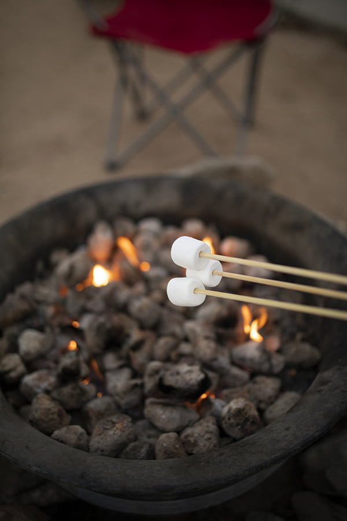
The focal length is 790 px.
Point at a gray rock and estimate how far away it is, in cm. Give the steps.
Position in the image: (169, 414)
Edge pixels: (144, 409), (196, 420)
Size in pixels = sqrt((196 - 144)^2 + (420 - 409)^2) = 53 px
Physical size: about 5.2 cm
Depth = focal length * physical size / size in pixels = 790 * 5.2 / 53 = 77.5 cm
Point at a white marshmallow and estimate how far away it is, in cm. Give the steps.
Position in the image: (189, 253)
Edge pixels: (172, 246), (208, 259)
Size in pixels = sqrt((208 - 172)^2 + (259 - 246)^2) = 38 px
Physical size: about 3.2 cm
Depth = focal length * physical size / size in pixels = 790 * 3.2 / 38 = 66.5 cm
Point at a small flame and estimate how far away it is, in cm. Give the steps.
Position in the image: (254, 323)
Edge pixels: (247, 305), (257, 341)
Size in pixels = sqrt((257 - 247)^2 + (341 - 305)^2) = 37 px
Physical size: about 4.1 cm
Depth = focal length * physical size / size in pixels = 790 * 4.1 / 37 = 87.5 cm
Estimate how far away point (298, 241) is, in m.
0.90
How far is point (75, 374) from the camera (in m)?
0.81
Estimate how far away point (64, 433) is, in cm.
74.7
